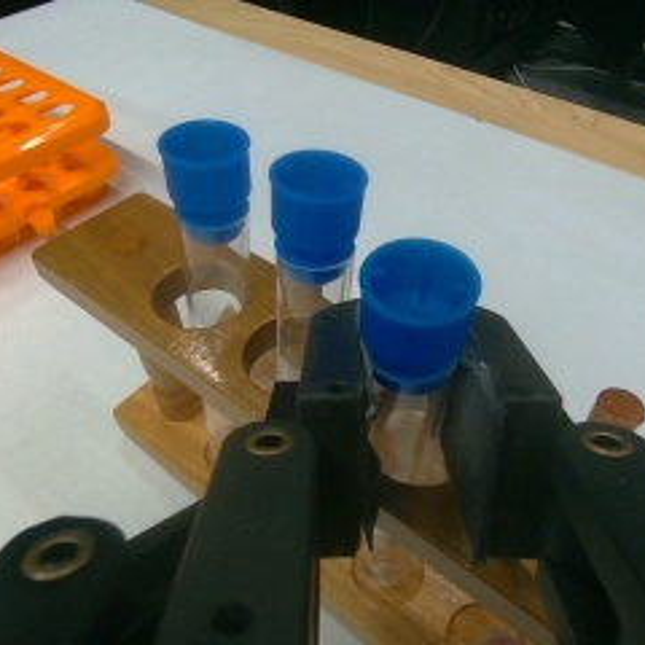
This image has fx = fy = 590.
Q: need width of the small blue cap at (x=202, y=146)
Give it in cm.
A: The real width of the small blue cap at (x=202, y=146) is roughly 1.4 centimeters.
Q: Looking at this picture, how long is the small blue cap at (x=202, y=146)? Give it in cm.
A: The object referred to as the small blue cap at (x=202, y=146) is roughly 2.2 centimeters long.
